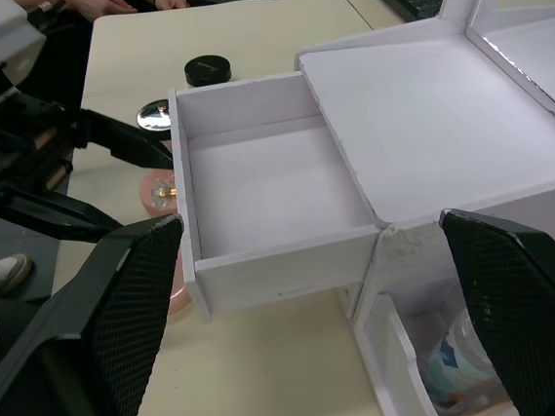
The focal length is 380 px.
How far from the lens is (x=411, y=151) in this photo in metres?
0.203

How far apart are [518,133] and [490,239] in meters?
0.164

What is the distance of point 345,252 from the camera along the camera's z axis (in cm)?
18.0

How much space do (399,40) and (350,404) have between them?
246mm

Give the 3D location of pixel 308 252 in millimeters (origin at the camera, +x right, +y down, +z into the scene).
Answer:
(14, 20, 171)

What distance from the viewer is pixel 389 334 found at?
0.209m

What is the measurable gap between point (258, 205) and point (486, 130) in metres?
0.136

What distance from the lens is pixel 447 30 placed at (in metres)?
0.272

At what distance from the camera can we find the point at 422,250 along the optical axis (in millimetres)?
186

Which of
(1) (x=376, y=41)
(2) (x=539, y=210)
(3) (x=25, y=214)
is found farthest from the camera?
(1) (x=376, y=41)

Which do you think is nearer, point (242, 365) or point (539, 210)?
point (539, 210)

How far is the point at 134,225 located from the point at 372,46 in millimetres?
239

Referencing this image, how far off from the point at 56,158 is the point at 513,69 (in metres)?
0.304

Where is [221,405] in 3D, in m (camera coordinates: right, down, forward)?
(-0.034, 0.120, 0.234)

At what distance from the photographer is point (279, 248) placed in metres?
0.167

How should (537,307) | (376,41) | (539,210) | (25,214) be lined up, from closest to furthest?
(537,307) < (539,210) < (25,214) < (376,41)

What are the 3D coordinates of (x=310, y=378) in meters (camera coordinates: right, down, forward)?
(0.021, 0.108, 0.245)

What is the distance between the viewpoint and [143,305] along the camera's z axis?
7.5 centimetres

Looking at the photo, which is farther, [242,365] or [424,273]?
[242,365]

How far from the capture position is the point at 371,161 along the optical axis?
0.652 feet

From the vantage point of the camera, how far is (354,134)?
0.212m

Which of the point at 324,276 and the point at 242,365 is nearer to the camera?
the point at 324,276
